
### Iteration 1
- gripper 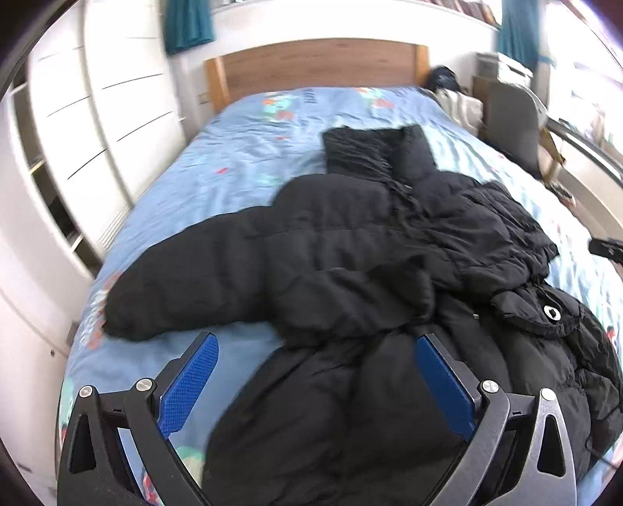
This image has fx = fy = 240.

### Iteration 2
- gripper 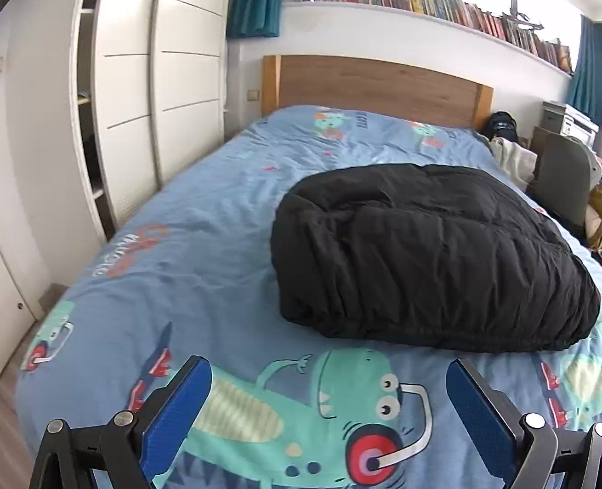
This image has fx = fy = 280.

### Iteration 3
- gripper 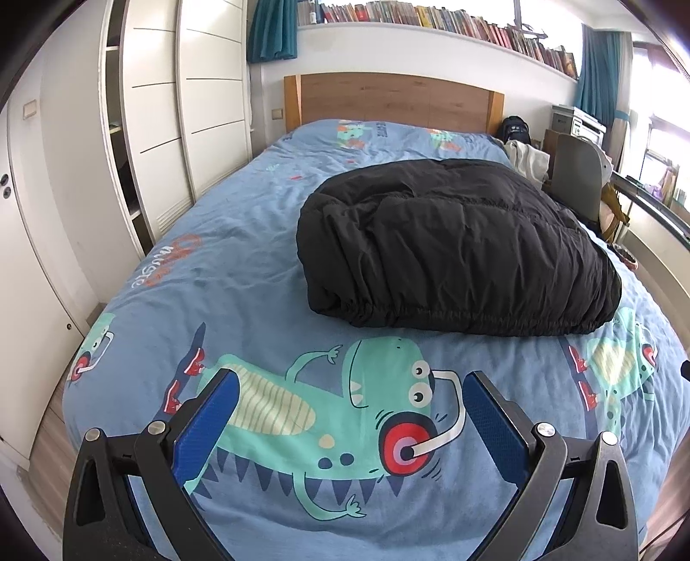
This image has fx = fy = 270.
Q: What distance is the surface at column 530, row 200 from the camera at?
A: 0.352 metres
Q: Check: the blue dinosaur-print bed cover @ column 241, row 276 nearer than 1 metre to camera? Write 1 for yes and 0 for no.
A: 1
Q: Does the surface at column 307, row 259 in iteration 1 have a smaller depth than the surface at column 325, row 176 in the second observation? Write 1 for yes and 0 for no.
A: 1
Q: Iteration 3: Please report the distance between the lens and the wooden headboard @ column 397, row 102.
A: 1.472 metres
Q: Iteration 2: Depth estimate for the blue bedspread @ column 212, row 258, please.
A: 0.511 metres
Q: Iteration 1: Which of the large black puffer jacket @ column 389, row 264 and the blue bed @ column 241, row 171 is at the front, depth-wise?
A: The large black puffer jacket
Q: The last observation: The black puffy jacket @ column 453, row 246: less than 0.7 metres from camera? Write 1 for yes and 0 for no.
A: 1
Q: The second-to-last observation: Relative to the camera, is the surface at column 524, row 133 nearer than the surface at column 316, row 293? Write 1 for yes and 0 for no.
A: 0
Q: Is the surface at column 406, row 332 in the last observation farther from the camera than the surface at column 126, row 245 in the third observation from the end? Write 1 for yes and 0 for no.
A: 0
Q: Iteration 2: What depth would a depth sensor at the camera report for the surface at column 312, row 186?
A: 0.473 metres
